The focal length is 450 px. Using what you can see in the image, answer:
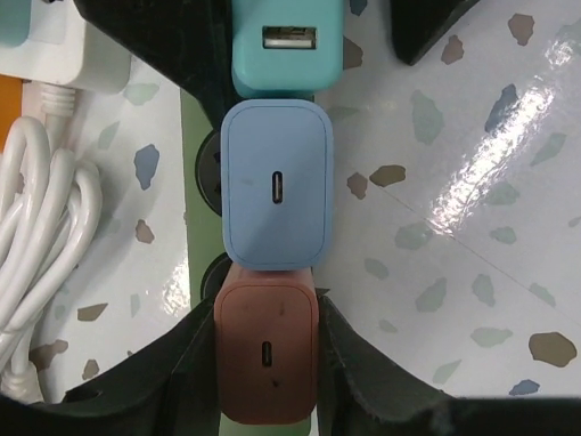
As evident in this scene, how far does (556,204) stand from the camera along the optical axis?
0.168 metres

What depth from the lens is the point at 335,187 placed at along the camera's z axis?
0.181m

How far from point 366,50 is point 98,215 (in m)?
0.120

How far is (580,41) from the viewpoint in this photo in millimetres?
157

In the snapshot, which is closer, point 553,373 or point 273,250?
point 273,250

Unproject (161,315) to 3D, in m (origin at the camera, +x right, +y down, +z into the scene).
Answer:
(-0.060, 0.045, 0.206)

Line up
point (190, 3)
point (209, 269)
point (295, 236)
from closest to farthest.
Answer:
point (190, 3), point (295, 236), point (209, 269)

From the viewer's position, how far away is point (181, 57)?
0.326ft

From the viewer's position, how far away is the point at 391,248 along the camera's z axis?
7.16 inches

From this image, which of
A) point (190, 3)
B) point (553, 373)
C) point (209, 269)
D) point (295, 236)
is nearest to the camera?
point (190, 3)

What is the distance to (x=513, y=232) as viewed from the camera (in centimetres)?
17.2

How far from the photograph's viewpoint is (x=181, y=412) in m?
0.086

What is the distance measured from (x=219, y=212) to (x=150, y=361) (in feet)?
0.237

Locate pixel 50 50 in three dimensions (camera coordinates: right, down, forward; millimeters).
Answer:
(-86, -60, 160)

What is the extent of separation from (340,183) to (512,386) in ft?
0.368

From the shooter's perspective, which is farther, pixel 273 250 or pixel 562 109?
pixel 562 109

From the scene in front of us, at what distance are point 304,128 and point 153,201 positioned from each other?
0.372 feet

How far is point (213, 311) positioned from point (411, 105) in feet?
0.353

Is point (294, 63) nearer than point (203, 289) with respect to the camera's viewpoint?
Yes

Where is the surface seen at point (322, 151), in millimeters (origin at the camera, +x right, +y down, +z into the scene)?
(8, -16, 105)

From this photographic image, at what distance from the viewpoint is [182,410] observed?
0.284 ft

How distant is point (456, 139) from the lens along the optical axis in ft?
0.558

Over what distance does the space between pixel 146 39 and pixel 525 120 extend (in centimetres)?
13.9
